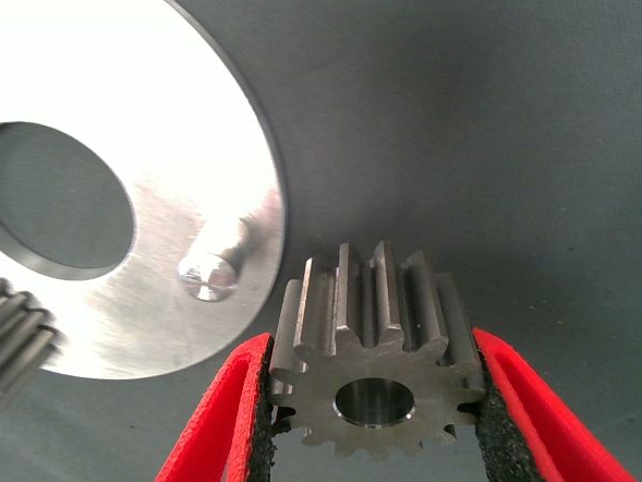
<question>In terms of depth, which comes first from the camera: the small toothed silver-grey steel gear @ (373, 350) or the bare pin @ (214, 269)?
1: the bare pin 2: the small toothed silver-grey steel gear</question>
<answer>2: the small toothed silver-grey steel gear</answer>
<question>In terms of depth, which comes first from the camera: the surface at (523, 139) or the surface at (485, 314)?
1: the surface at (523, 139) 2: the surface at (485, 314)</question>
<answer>1: the surface at (523, 139)</answer>
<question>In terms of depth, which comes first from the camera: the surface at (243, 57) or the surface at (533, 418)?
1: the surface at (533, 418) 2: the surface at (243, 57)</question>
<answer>1: the surface at (533, 418)</answer>
